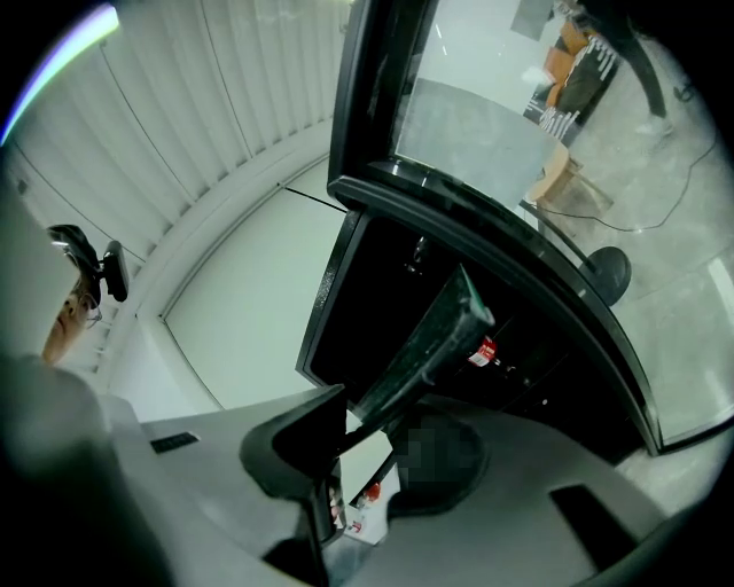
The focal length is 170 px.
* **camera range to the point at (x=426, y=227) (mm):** 112
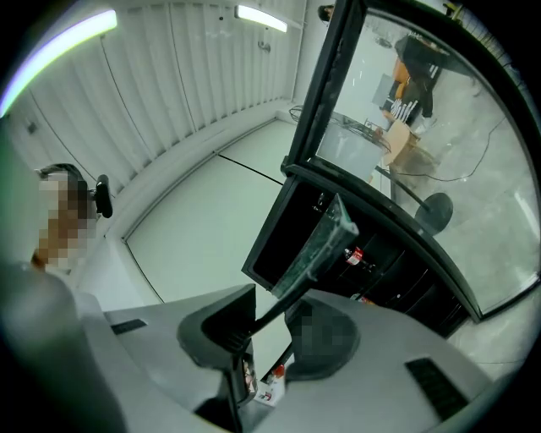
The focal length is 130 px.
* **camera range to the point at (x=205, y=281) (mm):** 902
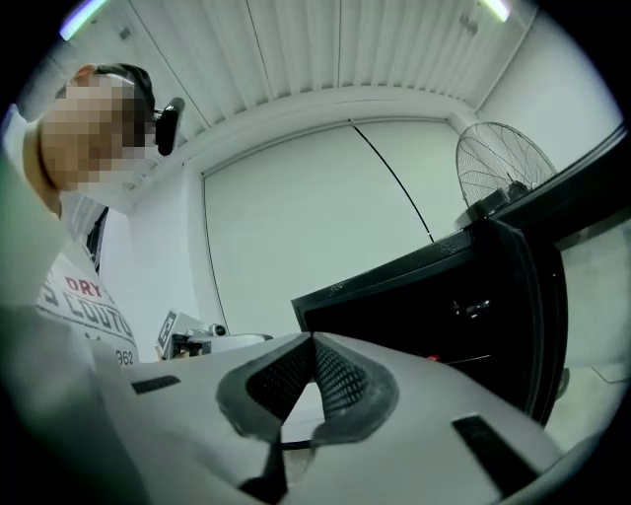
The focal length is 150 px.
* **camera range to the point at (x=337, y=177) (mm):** 1101
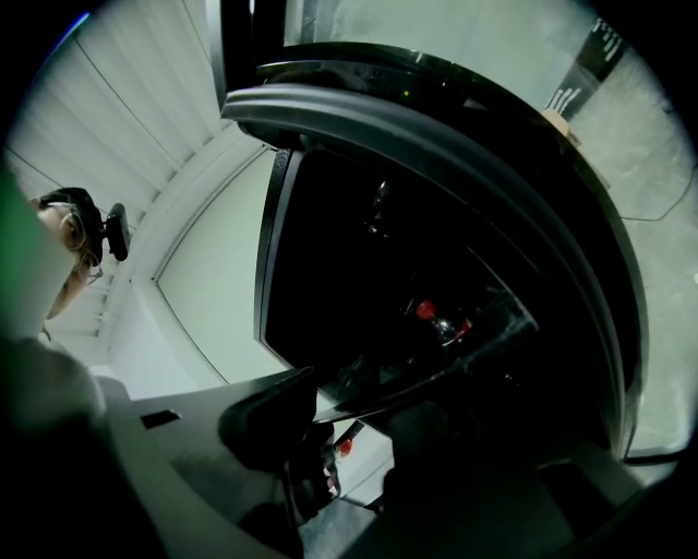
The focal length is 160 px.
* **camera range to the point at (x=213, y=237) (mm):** 1031
